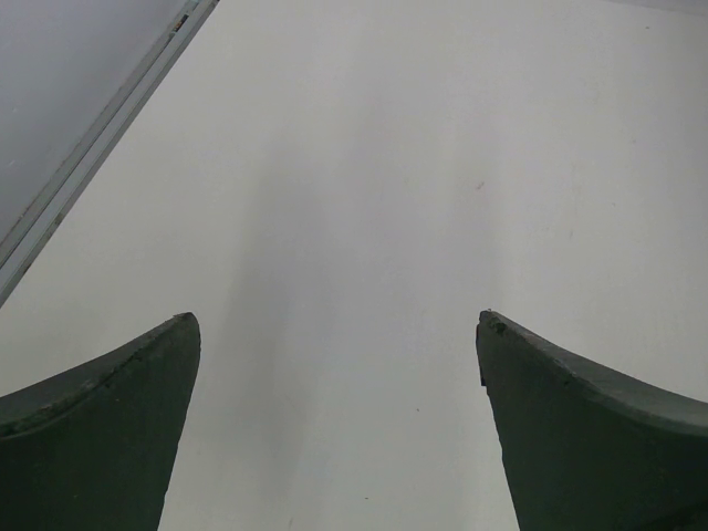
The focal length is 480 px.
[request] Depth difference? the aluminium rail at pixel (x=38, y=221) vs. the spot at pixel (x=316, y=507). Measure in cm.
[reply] 10.1
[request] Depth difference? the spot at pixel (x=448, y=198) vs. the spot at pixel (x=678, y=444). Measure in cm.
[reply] 23.1
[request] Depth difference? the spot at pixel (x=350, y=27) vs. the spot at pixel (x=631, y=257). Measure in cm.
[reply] 11.0
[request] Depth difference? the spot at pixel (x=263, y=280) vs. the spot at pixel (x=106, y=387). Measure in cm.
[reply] 17.2
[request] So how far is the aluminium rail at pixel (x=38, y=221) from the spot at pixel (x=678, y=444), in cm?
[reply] 34.8
